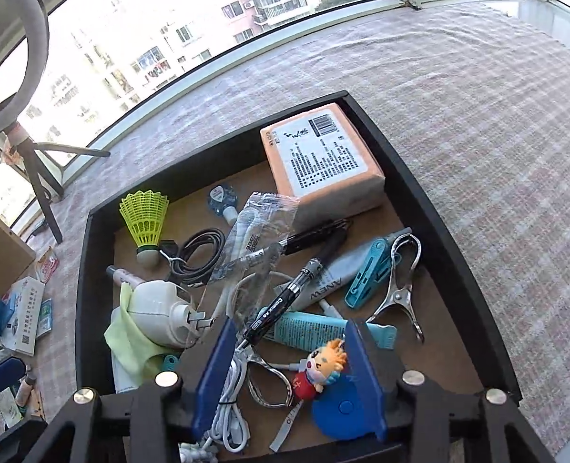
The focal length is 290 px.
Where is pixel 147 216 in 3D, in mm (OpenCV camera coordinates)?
(-148, -17, 292)

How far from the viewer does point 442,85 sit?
0.322 meters

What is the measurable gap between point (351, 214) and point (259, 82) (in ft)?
1.005

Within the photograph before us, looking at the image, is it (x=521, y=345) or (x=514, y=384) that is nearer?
(x=514, y=384)

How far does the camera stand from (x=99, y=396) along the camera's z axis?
6.2cm

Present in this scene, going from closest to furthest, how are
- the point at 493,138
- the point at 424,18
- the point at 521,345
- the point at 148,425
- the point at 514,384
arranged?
the point at 148,425 → the point at 514,384 → the point at 521,345 → the point at 493,138 → the point at 424,18

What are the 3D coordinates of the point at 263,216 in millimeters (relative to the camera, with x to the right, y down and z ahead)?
(-17, -12, 230)

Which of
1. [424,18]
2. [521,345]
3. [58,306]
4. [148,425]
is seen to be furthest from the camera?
[424,18]

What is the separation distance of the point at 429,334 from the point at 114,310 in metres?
0.303

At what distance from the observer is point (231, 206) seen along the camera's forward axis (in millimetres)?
292

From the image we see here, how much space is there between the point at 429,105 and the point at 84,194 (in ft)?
1.860

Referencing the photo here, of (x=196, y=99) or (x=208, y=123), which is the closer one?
(x=208, y=123)

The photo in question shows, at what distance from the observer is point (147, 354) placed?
19.7 centimetres

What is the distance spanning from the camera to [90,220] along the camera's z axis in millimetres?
316

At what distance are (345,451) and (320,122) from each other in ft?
0.890

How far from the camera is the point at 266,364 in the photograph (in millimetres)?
197

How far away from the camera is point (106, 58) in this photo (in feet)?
1.292

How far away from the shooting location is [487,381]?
149 mm

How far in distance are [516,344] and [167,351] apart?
281 mm

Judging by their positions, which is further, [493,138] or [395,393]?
[493,138]

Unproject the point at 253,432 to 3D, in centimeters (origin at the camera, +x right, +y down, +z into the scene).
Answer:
(-2.5, 15.6, 18.9)

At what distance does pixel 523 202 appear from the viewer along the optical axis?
216 millimetres

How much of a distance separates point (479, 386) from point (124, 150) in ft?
1.946
